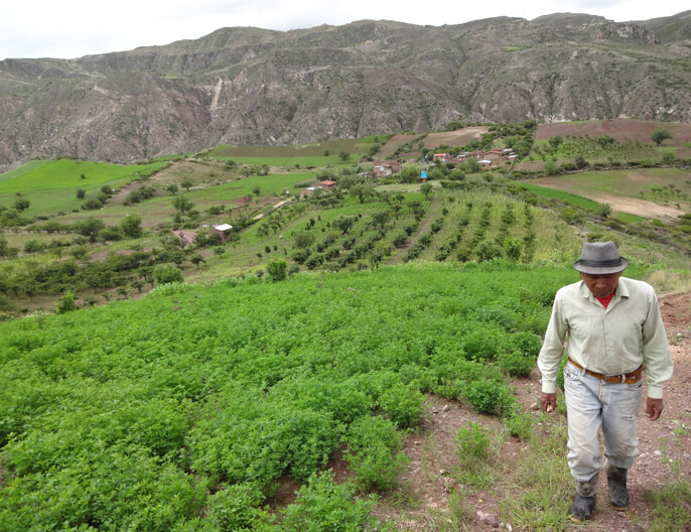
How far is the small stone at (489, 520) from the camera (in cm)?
428.5
